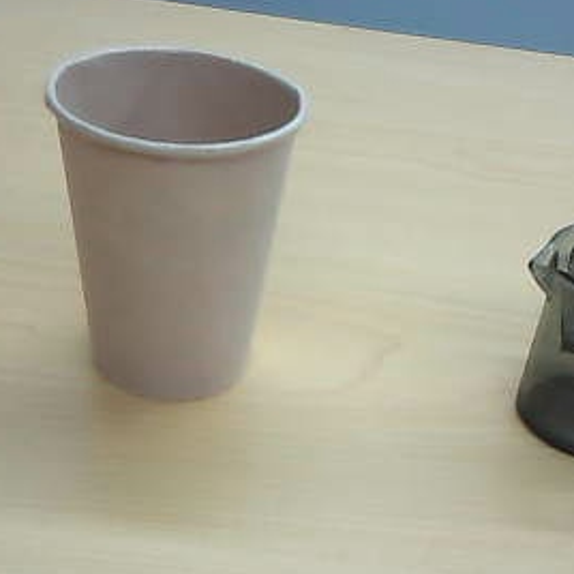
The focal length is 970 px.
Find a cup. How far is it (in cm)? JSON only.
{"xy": [159, 294], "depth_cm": 29.0}
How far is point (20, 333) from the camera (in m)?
0.339
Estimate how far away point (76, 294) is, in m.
0.362
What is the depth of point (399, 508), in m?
0.294
